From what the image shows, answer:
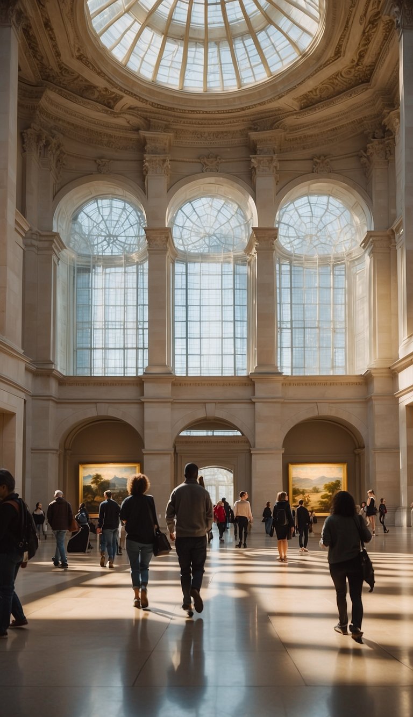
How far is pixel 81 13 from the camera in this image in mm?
29125

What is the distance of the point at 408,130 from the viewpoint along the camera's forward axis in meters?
24.0

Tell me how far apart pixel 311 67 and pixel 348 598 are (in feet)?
87.2

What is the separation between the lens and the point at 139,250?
122 feet

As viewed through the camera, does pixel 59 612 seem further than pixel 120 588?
No

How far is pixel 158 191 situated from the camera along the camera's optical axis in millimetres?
35062

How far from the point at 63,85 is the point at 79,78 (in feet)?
2.76

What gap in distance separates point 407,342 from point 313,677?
19126 millimetres

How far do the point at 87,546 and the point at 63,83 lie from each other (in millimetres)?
20823

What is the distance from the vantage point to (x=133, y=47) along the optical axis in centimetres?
3459

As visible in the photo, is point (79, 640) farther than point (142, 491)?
No

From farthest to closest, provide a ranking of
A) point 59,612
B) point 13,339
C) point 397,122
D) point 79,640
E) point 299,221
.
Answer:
point 299,221 → point 397,122 → point 13,339 → point 59,612 → point 79,640

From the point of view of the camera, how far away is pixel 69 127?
115 ft

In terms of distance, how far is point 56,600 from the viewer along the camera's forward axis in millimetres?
10898

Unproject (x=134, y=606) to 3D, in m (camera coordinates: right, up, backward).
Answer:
(-0.94, -3.22, -10.02)

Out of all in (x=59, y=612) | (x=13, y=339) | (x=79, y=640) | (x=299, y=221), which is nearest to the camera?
(x=79, y=640)

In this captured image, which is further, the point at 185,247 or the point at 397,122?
the point at 185,247

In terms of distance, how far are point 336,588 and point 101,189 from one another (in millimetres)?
31158

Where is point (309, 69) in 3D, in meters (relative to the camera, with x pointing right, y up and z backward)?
(4.29, 12.07, -32.19)

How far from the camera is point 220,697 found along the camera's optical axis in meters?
5.59

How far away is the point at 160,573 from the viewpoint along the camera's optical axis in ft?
49.0

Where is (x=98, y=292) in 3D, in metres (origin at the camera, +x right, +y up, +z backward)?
(-5.18, 3.17, -36.88)

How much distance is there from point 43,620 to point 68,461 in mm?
28911
